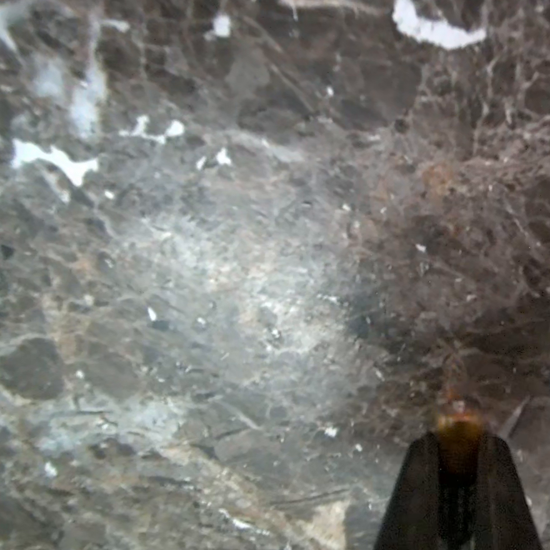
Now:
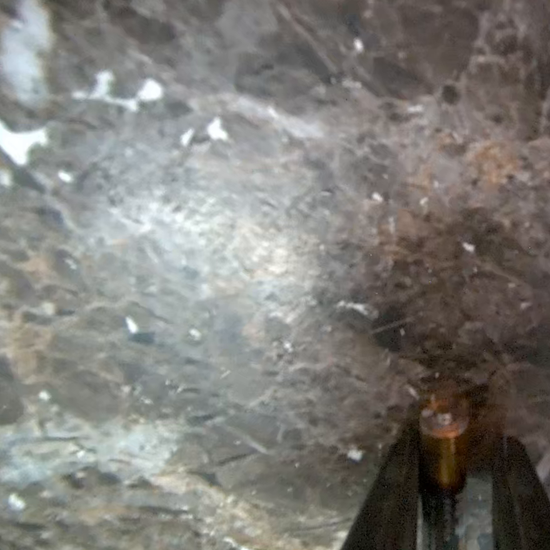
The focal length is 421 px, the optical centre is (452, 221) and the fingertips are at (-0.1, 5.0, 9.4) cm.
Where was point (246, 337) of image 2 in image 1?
[242, 324]
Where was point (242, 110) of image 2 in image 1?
[243, 142]
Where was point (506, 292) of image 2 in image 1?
[454, 286]
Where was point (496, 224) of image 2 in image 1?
[442, 228]
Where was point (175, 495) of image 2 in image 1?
[179, 467]
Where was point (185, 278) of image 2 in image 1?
[195, 275]
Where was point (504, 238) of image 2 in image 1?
[450, 240]
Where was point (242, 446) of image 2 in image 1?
[236, 422]
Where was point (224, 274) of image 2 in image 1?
[225, 272]
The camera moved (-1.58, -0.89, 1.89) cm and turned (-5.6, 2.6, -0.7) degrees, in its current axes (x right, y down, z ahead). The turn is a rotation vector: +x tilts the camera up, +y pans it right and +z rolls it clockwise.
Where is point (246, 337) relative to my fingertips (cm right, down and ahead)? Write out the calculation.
Same point in image 1: (242, 324)
Lens distortion: small
Without the rotation = (242, 324) rotated by (5.6, -2.6, 0.7) degrees = (221, 281)
Shift in y = 281 - 337 = -56 px
Pixels from centre = 281 - 221 = 60 px
Depth = (focal length × move down - pixels from centre × move ahead) / shift = (421 × (-0.89) - 60 × 1.89) / (-56) = (-374.69 - 113.4) / (-56) = -488.09 / (-56) = 8.7 cm
Right of the camera ≈ -4.3 cm
Down from the camera ≈ 2.2 cm
From the fingertips = (right, down, depth) - fingertips = (-4.3, 2.2, 8.7) - (-0.1, 5.0, 9.4) = (-4.2, -2.8, -0.7) cm
Between the fingers? no
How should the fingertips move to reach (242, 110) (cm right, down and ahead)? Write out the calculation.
Same point in image 1: (243, 142)
Lens distortion: small
Without the rotation = (243, 142) rotated by (5.6, -2.6, 0.7) degrees = (214, 93)
Shift in x = 214 - 242 = -28 px
Pixels from centre = 214 - 452 = -238 px
Depth = (focal length × move right - pixels from centre × move ahead) / shift = (421 × (-1.58) - (-238) × 1.89) / (-28) = (-665.18 - (-449.82)) / (-28) = -215.36 / (-28) = 7.7 cm
Right of the camera = (x - centre x) × depth / focal length = (242 - 452) × 7.7 / 421 = -3.8 cm
Down from the camera = (y - centre y) × depth / focal length = (110 - 221) × 7.7 / 421 = -2.0 cm
From the fingertips = (right, down, depth) - fingertips = (-3.8, -2.0, 7.7) - (-0.1, 5.0, 9.4) = (-3.7, -7.0, -1.7) cm
Between the fingers? no
